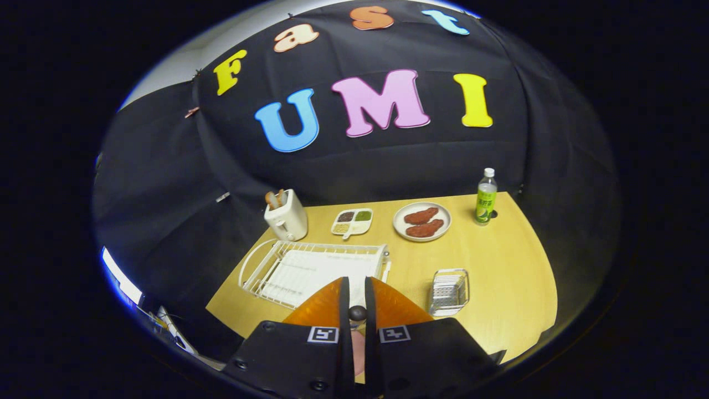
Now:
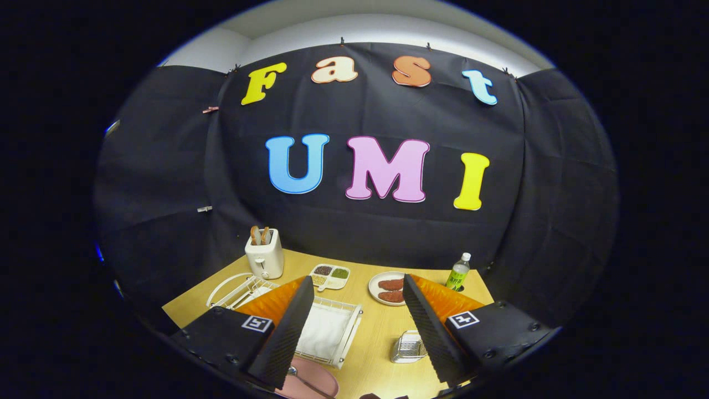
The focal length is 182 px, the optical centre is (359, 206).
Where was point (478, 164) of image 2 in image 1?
[474, 83]
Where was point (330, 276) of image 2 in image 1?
[354, 221]
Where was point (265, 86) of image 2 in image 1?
[233, 73]
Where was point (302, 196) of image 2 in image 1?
[306, 150]
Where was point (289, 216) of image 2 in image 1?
[300, 174]
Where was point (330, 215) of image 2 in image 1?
[340, 161]
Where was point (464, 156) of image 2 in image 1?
[457, 77]
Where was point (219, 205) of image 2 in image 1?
[235, 188]
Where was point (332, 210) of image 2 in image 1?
[338, 154]
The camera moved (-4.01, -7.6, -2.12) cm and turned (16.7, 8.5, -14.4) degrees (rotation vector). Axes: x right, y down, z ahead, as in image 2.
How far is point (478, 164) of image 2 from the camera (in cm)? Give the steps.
In image 1: (474, 83)
Lens distortion: too large to triangulate
Depth ≈ 70.8 cm
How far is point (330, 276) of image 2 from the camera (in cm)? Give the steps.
In image 1: (354, 221)
Lens distortion: too large to triangulate
Depth ≈ 65.8 cm
